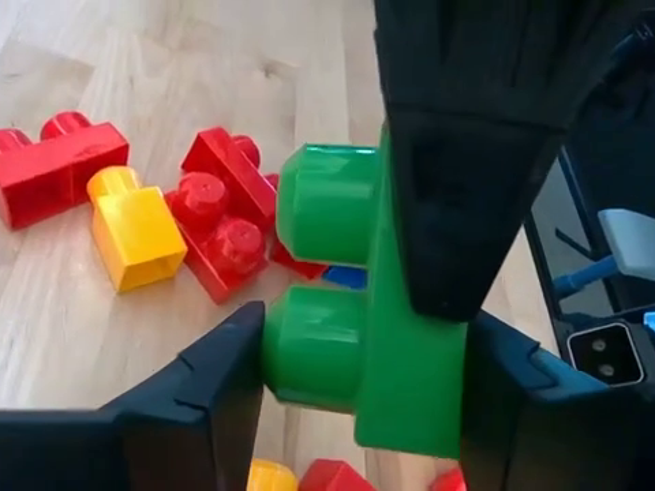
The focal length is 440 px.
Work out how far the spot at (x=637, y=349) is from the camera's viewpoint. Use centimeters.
About 31.5 centimeters from the camera.
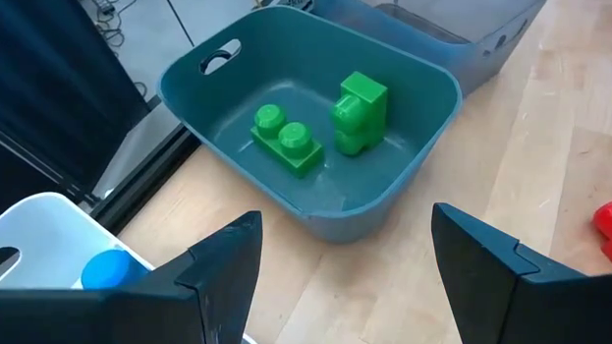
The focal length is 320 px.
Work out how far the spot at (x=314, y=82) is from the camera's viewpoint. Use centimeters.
About 32.6 centimeters from the camera.
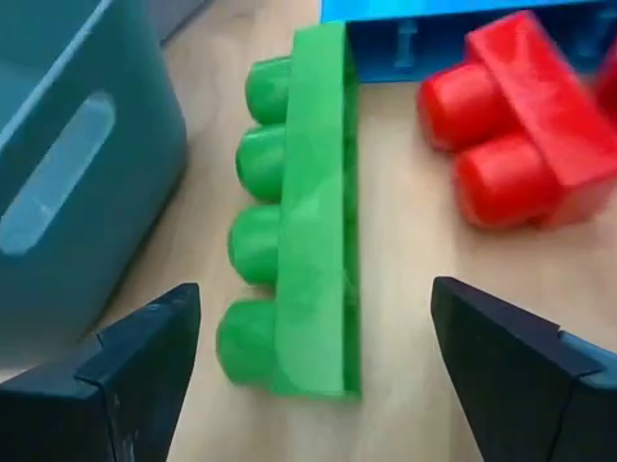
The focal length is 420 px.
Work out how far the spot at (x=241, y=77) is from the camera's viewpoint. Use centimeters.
About 19.1 centimeters from the camera.
